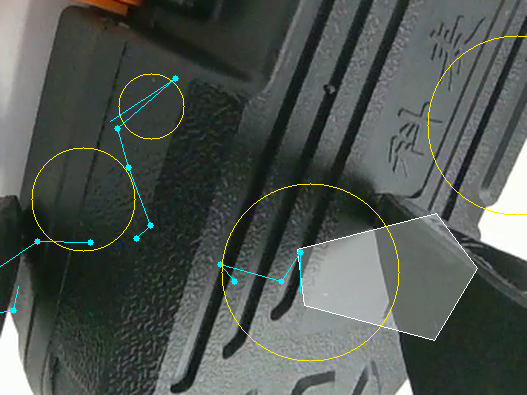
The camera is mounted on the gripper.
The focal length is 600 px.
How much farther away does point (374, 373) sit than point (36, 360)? 4.5 centimetres
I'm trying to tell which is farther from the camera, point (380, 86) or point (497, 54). Point (497, 54)
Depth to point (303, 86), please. 12.0 centimetres
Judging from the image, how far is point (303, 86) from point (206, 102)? 2.0 centimetres
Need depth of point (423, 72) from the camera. 15.1 centimetres
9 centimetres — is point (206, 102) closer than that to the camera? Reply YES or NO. NO
